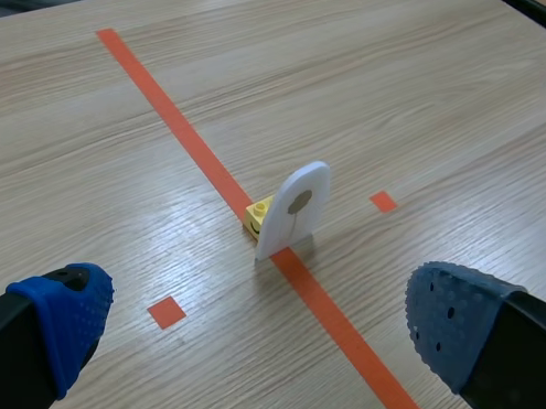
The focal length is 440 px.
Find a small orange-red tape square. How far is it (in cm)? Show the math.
Position in the image: (167, 311)
Opposite edges: (155, 319), (178, 304)
Span in pixels = √((178 − 155)² + (319 − 304)²) = 27 px
Physical span ≈ 1.9 cm
Depth = focal length × physical span ÷ span in pixels = 440 × 1.9 ÷ 27 = 31.0 cm
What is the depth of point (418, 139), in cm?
43.3
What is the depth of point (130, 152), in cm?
38.0
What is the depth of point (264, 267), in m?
0.33
